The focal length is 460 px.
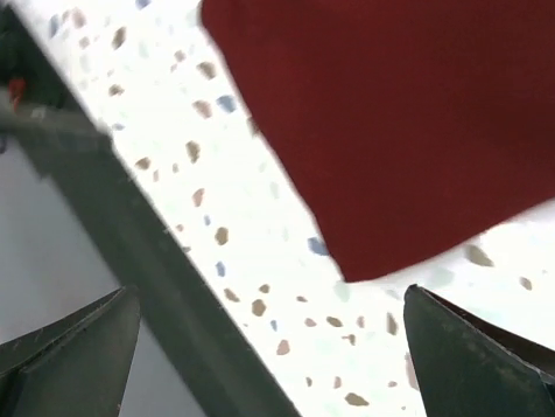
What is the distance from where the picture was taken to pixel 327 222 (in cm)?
33.9

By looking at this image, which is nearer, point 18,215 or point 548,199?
point 548,199

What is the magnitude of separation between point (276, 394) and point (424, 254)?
199mm

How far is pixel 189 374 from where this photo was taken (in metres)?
0.467

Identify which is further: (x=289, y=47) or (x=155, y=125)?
(x=155, y=125)

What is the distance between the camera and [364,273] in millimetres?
330

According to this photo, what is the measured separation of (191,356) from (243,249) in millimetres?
144

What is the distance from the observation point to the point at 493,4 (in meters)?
0.250

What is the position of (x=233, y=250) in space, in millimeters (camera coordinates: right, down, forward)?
(-38, 37, 401)

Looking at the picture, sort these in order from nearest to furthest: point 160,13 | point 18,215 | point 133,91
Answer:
point 160,13 → point 133,91 → point 18,215

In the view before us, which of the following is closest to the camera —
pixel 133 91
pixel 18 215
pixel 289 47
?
pixel 289 47

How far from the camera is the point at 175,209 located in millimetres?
433

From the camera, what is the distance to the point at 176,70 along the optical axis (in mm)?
394

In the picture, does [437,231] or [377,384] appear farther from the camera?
[377,384]

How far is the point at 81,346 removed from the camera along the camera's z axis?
10.1cm

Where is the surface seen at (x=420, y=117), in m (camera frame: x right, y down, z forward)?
(0.087, -0.055, 0.284)

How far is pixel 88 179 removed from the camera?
492 mm

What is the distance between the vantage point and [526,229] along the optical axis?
0.266m

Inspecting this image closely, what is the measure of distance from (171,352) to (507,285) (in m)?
0.337

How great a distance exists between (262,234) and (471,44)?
0.202 meters

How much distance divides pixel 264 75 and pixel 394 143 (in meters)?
0.112

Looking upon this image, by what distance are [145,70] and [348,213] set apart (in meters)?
0.227

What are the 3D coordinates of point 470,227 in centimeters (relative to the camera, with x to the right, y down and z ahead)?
(11.9, 1.2, 28.2)
